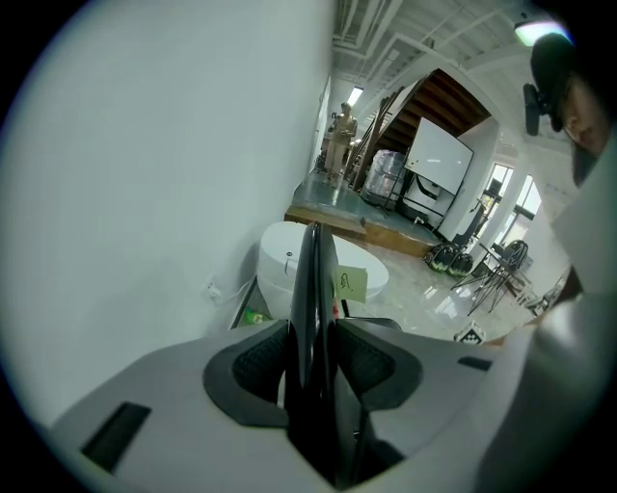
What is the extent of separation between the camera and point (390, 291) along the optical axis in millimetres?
1306

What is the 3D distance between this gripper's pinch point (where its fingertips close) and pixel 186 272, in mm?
385

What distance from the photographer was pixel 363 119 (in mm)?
3465

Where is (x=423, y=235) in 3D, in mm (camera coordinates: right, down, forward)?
(1900, -219, 2076)

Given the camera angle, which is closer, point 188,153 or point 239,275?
point 188,153

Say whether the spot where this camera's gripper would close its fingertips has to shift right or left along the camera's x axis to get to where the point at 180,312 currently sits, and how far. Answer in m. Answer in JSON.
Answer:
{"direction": "left", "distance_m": 0.350}

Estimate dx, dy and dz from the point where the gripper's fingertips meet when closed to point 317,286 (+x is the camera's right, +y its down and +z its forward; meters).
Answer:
(-0.002, -0.022, 0.009)

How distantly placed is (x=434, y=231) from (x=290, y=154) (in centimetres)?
295.1

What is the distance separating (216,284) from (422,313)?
167.7cm

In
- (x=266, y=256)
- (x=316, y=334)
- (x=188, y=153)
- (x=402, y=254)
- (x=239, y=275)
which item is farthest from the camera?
(x=402, y=254)

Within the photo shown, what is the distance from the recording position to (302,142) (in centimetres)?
147.8

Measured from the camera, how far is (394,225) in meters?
2.028

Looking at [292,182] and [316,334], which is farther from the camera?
[292,182]

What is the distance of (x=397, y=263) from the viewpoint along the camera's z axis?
174.1cm

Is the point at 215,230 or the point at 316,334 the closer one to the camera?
the point at 316,334

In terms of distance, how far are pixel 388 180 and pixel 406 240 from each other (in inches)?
49.00

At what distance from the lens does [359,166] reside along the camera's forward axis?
330.8 cm

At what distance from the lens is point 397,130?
221.8 cm

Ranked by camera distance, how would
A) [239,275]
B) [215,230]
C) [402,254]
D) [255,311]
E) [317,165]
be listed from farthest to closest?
[317,165] > [402,254] > [255,311] > [239,275] > [215,230]

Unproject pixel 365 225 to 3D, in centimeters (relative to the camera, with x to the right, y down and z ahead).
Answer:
(74.3, -30.3, 186.1)

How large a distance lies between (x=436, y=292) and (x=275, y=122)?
7.495ft

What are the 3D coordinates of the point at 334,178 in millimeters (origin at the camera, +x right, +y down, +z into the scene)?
(569, -1671, 3254)

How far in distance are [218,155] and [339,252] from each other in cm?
63.9

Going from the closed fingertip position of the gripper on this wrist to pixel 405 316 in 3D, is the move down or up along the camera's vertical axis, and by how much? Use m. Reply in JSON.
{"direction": "down", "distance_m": 0.550}

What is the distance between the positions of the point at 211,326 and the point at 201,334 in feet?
0.240

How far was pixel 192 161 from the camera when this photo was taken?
244 mm

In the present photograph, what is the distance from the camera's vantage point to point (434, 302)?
4.259 feet
